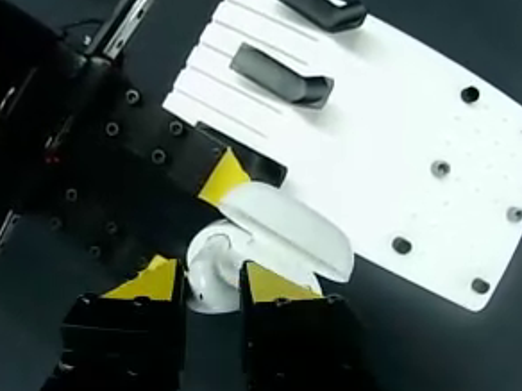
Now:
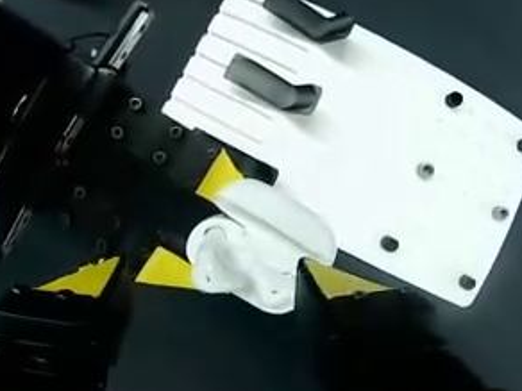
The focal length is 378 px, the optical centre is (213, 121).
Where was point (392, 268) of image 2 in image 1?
[403, 271]
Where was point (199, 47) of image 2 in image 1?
[203, 36]
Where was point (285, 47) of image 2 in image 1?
[294, 36]
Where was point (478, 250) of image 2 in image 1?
[492, 253]
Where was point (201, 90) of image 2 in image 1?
[205, 81]
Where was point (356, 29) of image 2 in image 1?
[369, 19]
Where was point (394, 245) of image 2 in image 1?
[406, 247]
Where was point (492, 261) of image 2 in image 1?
[506, 264]
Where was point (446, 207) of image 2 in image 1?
[460, 208]
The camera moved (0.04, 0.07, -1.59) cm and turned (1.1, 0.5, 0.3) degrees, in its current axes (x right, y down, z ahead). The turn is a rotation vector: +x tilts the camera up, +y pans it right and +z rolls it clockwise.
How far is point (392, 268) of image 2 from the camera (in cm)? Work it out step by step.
Same point in image 1: (403, 271)
Lens distortion: too large to triangulate
Estimated depth: about 24.5 cm
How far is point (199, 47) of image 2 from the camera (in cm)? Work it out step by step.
Same point in image 1: (203, 36)
Lens distortion: small
With the camera's turn undone = (203, 36) rotated by (-1.1, -0.5, -0.3) degrees = (199, 44)
Disparity in y = 44 - 47 = -3 px, too small to triangulate
Estimated depth: about 29.6 cm
